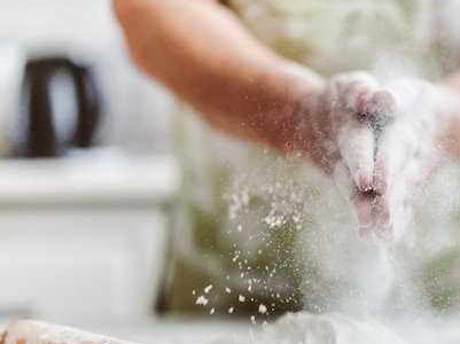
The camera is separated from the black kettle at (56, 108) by 2.85 meters.
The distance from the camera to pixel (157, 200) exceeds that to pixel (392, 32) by 1.36 meters.
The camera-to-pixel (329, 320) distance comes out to 1.50 meters.
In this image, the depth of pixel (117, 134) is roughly 3.47 meters.
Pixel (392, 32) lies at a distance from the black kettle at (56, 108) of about 1.44 meters.
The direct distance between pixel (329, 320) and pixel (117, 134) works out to 2.09 meters.
